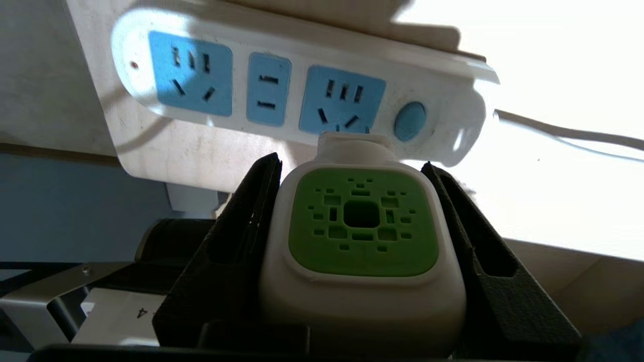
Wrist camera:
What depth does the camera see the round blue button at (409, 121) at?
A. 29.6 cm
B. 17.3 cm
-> B. 17.3 cm
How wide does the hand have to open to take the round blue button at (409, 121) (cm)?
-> 2.1 cm.
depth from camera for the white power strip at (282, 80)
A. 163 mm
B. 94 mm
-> A. 163 mm
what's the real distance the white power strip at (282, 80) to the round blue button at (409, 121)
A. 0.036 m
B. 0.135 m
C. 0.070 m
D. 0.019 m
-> C. 0.070 m
